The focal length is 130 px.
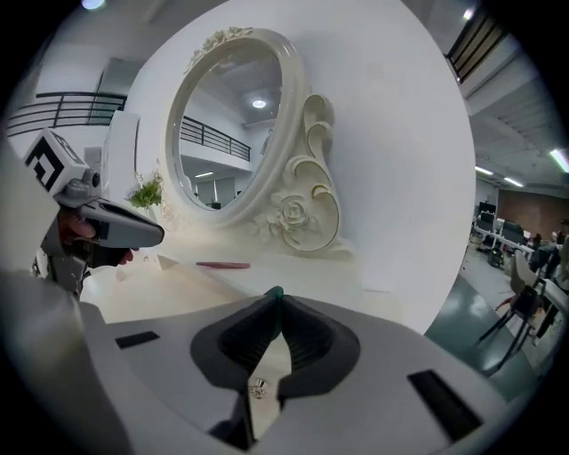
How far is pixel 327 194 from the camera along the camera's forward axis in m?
0.225

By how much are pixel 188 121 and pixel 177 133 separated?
4050mm

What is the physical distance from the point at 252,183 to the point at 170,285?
361mm

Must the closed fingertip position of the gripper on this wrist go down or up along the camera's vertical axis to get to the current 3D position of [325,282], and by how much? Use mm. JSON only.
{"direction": "down", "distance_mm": 28}

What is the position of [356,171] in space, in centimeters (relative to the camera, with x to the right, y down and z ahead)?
(13.0, -10.3, 20.8)

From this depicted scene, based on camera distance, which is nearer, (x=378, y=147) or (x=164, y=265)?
(x=378, y=147)

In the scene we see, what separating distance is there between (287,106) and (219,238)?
0.363 m

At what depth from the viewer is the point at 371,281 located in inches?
9.65

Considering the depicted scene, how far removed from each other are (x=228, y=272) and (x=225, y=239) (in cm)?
15.0

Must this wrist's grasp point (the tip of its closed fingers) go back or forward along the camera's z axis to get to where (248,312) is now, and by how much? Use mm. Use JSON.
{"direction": "back", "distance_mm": 28}

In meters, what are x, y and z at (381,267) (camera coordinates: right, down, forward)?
(0.206, 0.079, 0.234)

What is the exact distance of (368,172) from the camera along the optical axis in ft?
0.663

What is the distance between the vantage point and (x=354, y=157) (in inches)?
7.98

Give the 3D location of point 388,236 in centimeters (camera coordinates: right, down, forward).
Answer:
(20.5, 1.4, 21.7)

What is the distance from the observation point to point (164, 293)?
0.263 metres

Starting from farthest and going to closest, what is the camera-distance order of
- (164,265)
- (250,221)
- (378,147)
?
(164,265) > (250,221) > (378,147)

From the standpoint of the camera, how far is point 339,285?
179mm

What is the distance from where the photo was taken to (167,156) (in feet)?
1.197

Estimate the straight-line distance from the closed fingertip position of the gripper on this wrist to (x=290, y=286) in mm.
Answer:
94

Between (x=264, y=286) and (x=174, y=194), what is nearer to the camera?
(x=264, y=286)

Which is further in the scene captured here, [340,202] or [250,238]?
[250,238]

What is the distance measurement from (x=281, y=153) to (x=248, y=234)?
0.637ft

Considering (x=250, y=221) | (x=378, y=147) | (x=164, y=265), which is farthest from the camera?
(x=164, y=265)

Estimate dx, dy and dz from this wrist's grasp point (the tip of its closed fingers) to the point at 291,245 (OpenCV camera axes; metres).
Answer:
(0.026, -0.019, 0.169)

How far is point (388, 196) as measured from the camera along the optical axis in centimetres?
20.1

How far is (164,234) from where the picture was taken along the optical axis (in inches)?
5.66

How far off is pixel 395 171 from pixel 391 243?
135mm
